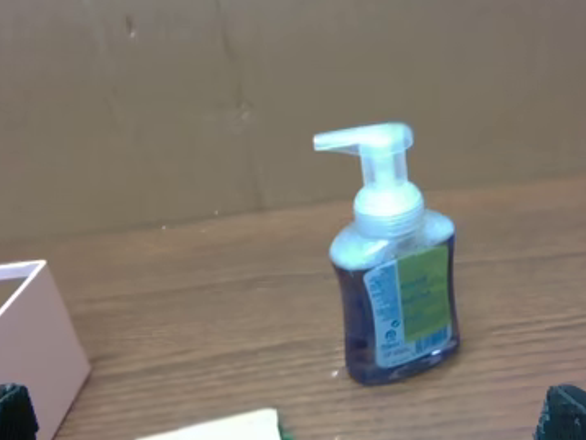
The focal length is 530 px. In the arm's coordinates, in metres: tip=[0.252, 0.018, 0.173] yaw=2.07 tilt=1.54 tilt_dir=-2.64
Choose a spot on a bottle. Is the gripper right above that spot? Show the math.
Bottle: at (393, 247)
Going straight down, the gripper lands: below the image
Gap right in the image ~ 0.053 m
Gap up in the image ~ 0.208 m
Image right, in the arm's axes = (cos(yaw), sin(yaw)) = (cos(2.07), sin(2.07)) = (-0.479, 0.878)
Image up, in the arm's axes = (-sin(yaw), cos(yaw)) = (-0.878, -0.479)
Move = gap right * image right + gap up * image up = 0.053 * (-0.479, 0.878) + 0.208 * (-0.878, -0.479) = (-0.208, -0.053) m
Goal = tip + move = (0.252, 0.018) + (-0.208, -0.053) = (0.044, -0.035) m
Length of the move = sqrt((-0.208)**2 + (-0.053)**2) = 0.215 m
Lined up (within 0.02 m)? 0.215 >= 0.02, so no
